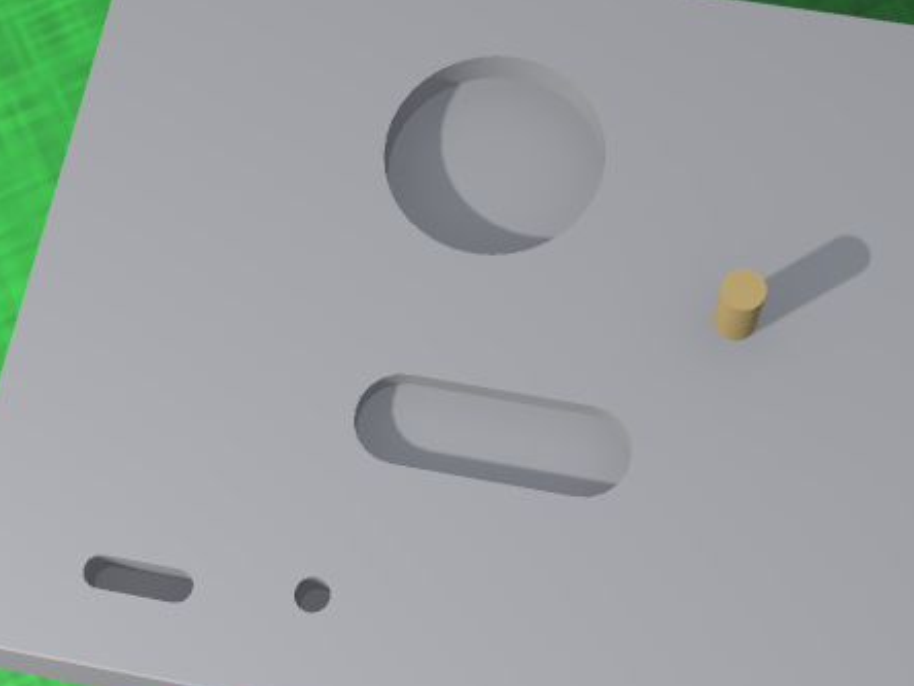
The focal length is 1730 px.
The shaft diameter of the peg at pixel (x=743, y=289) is 8 millimetres.
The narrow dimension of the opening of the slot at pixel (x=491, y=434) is 18 millimetres.
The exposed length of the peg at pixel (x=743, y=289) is 15 millimetres.
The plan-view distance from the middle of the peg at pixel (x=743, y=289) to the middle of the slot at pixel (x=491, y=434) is 52 millimetres.
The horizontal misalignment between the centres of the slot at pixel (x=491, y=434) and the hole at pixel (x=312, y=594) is 45 millimetres.
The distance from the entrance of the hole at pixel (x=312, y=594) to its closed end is 9 millimetres.
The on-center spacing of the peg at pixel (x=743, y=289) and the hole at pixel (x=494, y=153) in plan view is 59 millimetres.
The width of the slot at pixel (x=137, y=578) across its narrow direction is 6 millimetres.
